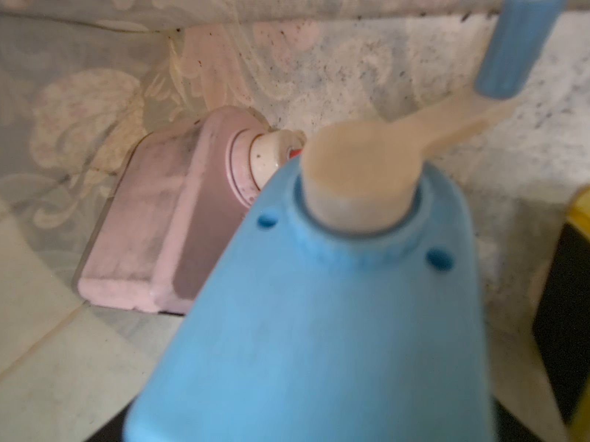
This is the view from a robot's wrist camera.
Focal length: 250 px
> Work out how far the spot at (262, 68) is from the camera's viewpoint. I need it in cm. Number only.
10.9
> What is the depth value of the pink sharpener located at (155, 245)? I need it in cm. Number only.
9.1
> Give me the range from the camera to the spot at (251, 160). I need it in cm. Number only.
10.1
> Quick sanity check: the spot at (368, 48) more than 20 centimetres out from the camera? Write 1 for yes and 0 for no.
0
